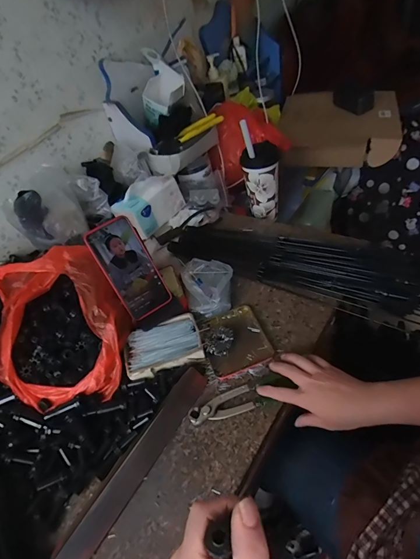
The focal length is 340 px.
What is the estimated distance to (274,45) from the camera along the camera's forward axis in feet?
3.71

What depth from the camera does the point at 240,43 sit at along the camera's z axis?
110.6 cm

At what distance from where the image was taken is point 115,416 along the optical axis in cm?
51.1

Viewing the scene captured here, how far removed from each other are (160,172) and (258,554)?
0.80 meters

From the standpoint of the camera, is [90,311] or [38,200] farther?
[38,200]

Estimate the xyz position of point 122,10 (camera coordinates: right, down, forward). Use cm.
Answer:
(-20.5, -63.0, 81.3)

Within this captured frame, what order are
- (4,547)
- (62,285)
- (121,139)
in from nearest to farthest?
(4,547)
(62,285)
(121,139)

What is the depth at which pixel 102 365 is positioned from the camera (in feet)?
1.69

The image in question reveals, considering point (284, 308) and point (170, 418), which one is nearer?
point (170, 418)

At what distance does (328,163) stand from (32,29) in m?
0.78

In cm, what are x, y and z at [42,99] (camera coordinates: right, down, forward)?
(-35.8, -38.5, 73.7)

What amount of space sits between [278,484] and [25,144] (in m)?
0.83

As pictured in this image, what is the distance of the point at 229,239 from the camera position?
763mm

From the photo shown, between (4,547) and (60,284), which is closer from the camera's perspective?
(4,547)

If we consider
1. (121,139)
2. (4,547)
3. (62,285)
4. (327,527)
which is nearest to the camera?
(4,547)

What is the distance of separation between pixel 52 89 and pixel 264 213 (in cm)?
54.7

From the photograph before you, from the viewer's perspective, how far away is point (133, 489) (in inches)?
17.54

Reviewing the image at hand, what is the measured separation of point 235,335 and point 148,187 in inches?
15.07

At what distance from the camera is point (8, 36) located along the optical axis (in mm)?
657

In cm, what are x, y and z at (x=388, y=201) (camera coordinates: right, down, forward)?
(64.9, -28.2, 124.5)

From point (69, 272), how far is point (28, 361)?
157 millimetres

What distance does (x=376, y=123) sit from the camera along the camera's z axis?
100.8cm

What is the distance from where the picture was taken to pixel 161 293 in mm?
584
